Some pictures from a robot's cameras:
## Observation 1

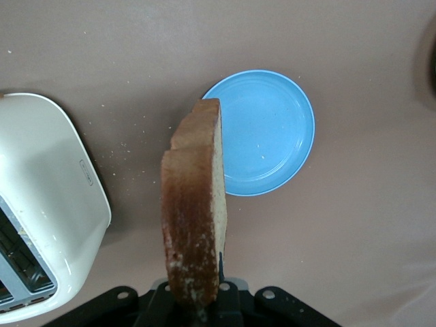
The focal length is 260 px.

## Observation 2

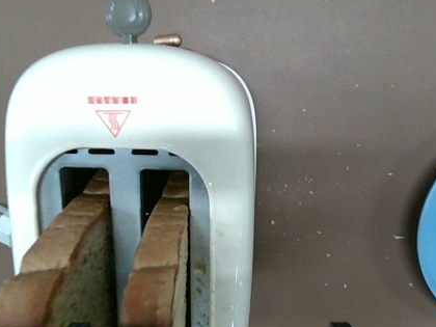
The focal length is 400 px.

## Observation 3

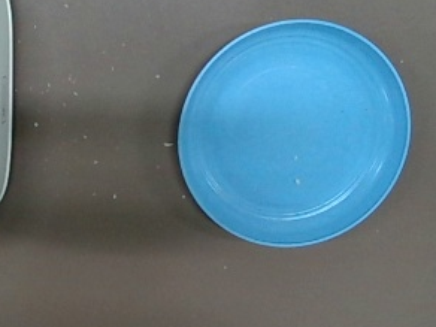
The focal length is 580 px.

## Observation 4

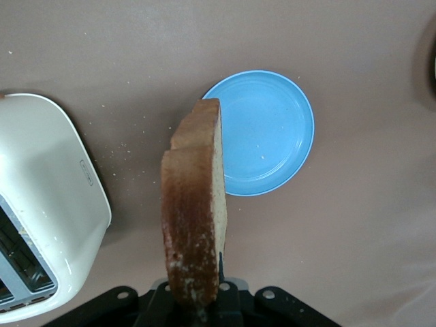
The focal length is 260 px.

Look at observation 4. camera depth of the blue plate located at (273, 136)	42.9 cm
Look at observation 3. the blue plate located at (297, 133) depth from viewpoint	52.6 cm
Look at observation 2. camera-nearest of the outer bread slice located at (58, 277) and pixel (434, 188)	The outer bread slice located at (58, 277)
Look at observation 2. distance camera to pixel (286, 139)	35.5 cm
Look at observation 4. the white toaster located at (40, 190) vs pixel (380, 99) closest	The white toaster located at (40, 190)
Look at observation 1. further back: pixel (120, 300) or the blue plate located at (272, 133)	The blue plate located at (272, 133)
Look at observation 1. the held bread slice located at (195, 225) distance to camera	9.7 cm
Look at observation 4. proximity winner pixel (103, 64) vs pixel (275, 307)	Pixel (275, 307)
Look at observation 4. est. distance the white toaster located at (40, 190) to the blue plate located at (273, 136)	32.2 cm
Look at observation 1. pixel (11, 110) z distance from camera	27.0 cm
